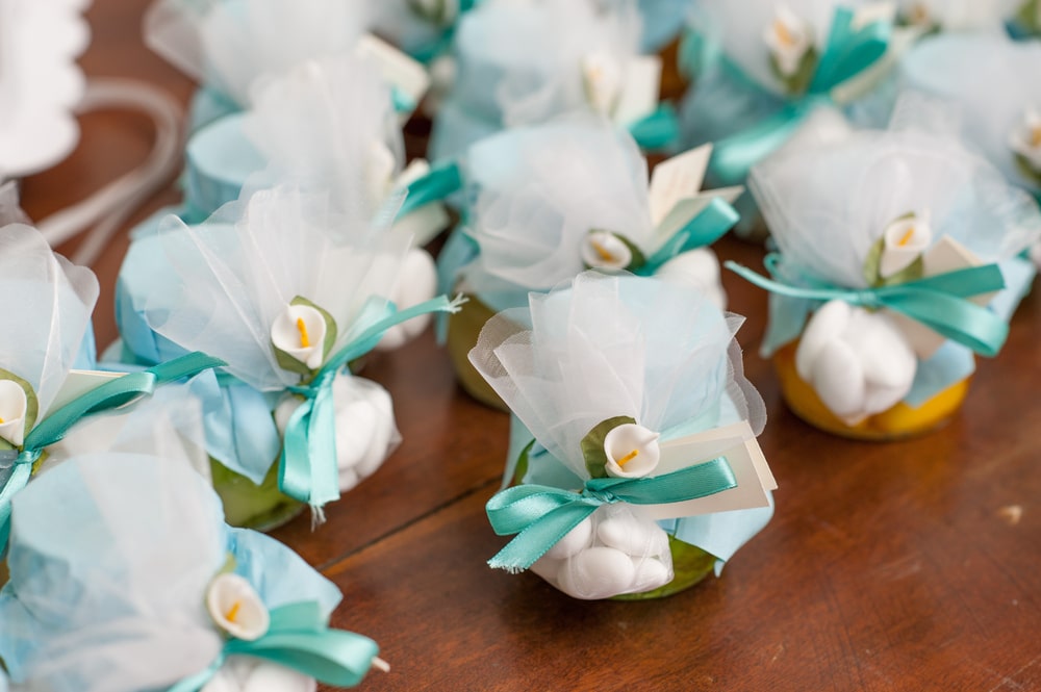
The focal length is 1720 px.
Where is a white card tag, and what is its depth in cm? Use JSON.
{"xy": [737, 460], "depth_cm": 49.7}
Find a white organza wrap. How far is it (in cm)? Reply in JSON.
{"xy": [610, 381], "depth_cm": 48.6}
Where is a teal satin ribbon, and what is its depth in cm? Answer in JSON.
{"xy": [919, 302], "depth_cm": 56.5}
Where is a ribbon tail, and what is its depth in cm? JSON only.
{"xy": [323, 452], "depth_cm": 52.2}
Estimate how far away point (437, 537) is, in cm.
55.6
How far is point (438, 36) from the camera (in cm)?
74.6
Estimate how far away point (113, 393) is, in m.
0.499
